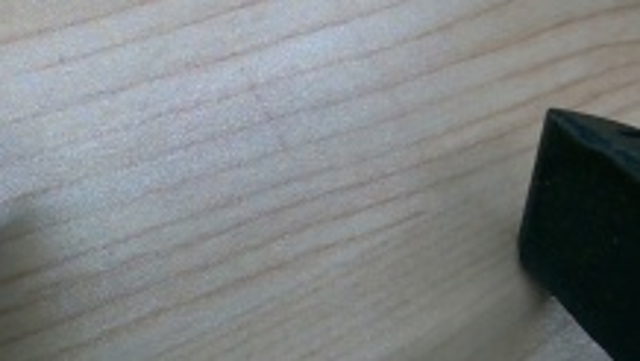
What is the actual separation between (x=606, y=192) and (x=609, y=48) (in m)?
0.054

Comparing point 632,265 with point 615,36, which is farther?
point 615,36

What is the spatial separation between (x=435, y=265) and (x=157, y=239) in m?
0.044

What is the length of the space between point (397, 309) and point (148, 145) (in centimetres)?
4.7

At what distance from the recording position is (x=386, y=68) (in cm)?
11.6

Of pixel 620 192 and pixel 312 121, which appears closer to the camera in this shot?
pixel 620 192

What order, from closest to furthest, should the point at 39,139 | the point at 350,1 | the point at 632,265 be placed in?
the point at 632,265, the point at 39,139, the point at 350,1

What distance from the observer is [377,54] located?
117 mm

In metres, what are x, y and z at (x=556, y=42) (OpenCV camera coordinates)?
(0.042, -0.025, 0.124)

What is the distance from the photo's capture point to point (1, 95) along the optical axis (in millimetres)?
102

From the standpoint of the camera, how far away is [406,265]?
103 mm

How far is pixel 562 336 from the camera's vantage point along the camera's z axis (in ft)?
0.338

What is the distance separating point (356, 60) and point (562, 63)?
3.7 cm

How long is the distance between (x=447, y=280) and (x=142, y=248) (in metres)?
0.048

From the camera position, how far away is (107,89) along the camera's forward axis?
0.106 metres

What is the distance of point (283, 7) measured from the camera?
118mm

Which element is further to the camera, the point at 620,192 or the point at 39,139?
the point at 39,139

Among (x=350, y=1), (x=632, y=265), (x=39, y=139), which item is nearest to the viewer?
(x=632, y=265)

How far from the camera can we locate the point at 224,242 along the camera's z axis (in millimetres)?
100

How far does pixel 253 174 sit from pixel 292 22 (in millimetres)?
31

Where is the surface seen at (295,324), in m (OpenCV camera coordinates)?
(-0.004, 0.022, 0.097)

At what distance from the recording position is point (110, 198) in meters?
0.099

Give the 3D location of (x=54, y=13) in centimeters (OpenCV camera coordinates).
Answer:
(-4.8, -3.1, 11.0)
